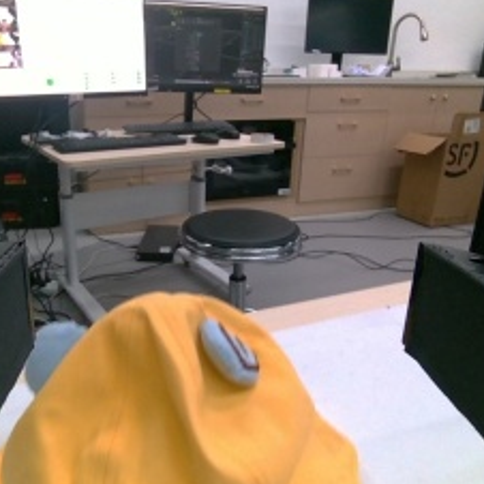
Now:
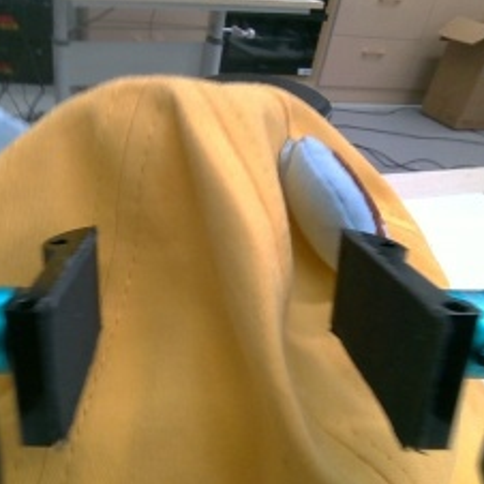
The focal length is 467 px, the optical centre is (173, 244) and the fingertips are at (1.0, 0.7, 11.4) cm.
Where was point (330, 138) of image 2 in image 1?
[226, 313]
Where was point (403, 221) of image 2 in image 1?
[272, 349]
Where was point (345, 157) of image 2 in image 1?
[228, 326]
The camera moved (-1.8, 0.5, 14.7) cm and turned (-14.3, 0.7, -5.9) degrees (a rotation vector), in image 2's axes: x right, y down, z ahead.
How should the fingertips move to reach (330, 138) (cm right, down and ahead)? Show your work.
In image 1: (226, 313)
Lens distortion: small
Corrected for the turn = (226, 313) rotated by (14.3, -0.7, 5.9) degrees = (219, 201)
Disparity in x = 219 - 330 = -111 px
Pixels from centre = 219 - 173 = 46 px
Depth = (focal length × move right - pixels from centre × move ahead) / disparity = (467 × (-1.8) - 46 × 14.7) / (-111) = (-840.6 - 676.2) / (-111) = -1516.8 / (-111) = 13.7 cm
Right of the camera = (x - centre x) × depth / focal length = (330 - 173) × 13.7 / 467 = 4.6 cm
Down from the camera = (y - centre y) × depth / focal length = (138 - 244) × 13.7 / 467 = -3.1 cm
Offset = (right, down, depth) - fingertips = (4.6, -3.1, 13.7) - (1.0, 0.7, 11.4) = (3.6, -3.8, 2.3) cm
Is that point where the fingertips would close? no
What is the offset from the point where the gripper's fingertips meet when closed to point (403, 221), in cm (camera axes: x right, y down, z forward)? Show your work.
In image 1: (272, 349)
Lens distortion: small
Corrected for the turn = (272, 349) rotated by (14.3, -0.7, 5.9) degrees = (258, 240)
Disparity in x = 258 - 403 = -145 px
Pixels from centre = 258 - 173 = 85 px
Depth = (focal length × move right - pixels from centre × move ahead) / disparity = (467 × (-1.8) - 85 × 14.7) / (-145) = (-840.6 - 1249.5) / (-145) = -2090.1 / (-145) = 14.4 cm
Right of the camera = (x - centre x) × depth / focal length = (403 - 173) × 14.4 / 467 = 7.1 cm
Down from the camera = (y - centre y) × depth / focal length = (221 - 244) × 14.4 / 467 = -0.7 cm
Offset = (right, down, depth) - fingertips = (7.1, -0.7, 14.4) - (1.0, 0.7, 11.4) = (6.1, -1.4, 3.0) cm
Is that point where the fingertips would close? no
